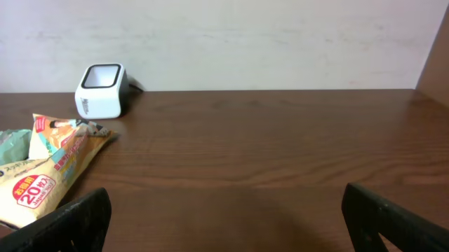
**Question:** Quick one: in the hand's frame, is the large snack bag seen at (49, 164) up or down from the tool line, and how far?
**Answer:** You'd move 0.091 m down.

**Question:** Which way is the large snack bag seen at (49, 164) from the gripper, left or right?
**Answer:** My answer: left.

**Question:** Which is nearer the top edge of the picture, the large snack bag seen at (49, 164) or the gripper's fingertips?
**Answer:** The large snack bag seen at (49, 164) is closer to the top edge than the gripper's fingertips.

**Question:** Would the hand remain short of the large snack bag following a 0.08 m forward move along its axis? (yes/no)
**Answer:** Yes.

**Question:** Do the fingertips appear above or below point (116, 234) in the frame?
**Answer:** In the frame, the fingertips are above point (116, 234).

